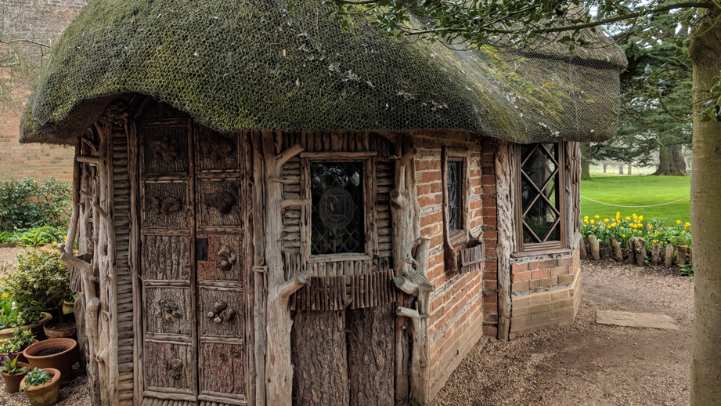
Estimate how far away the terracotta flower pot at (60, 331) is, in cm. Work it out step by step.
Edge pixels: (43, 332), (76, 329)
Real size ≈ 38.4 cm
Size in the image = √((76 − 43)² + (332 − 329)²) = 33 px
Focal length ≈ 460 px
Depth = focal length × real size / size in the image = 460 × 38.4 / 33 = 535.3 cm
